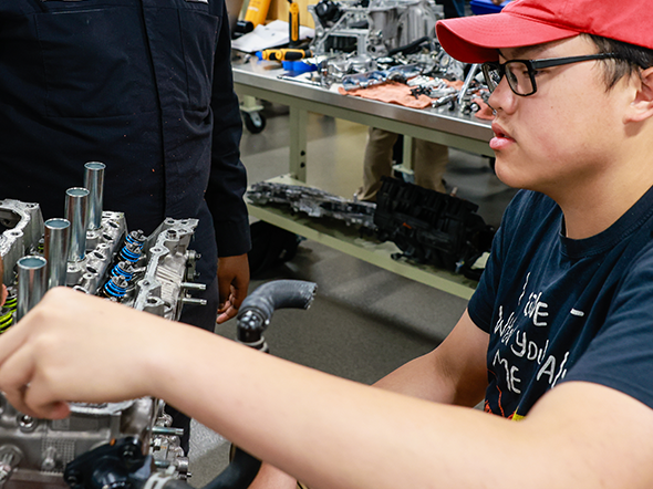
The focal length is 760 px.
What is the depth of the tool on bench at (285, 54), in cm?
348.0
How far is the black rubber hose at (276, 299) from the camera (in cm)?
81.1
